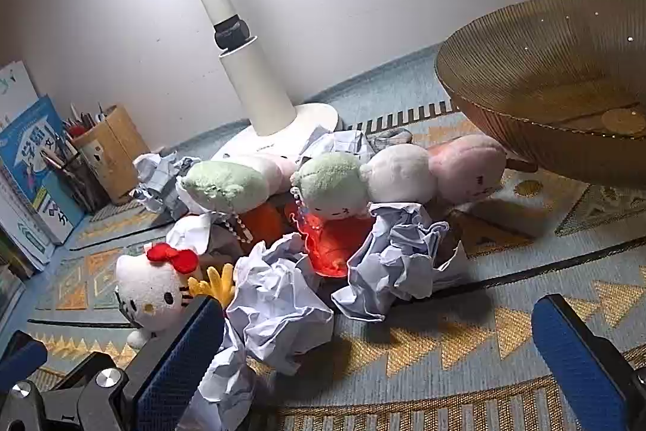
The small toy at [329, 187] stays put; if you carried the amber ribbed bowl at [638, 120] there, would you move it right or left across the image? left
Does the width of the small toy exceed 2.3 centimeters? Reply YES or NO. YES
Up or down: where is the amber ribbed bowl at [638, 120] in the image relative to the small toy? up
